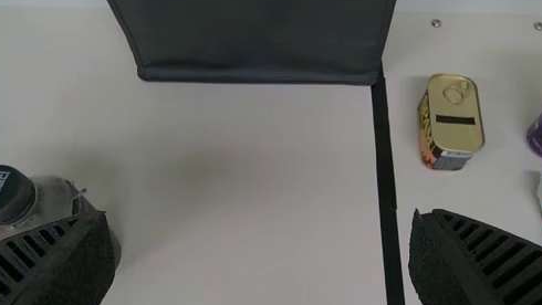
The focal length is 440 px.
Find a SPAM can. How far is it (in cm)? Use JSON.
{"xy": [450, 113], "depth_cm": 46.9}
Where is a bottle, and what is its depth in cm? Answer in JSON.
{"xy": [16, 203], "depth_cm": 29.1}
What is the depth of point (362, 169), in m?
0.491
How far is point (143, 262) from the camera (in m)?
0.440
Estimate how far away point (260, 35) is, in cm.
47.5
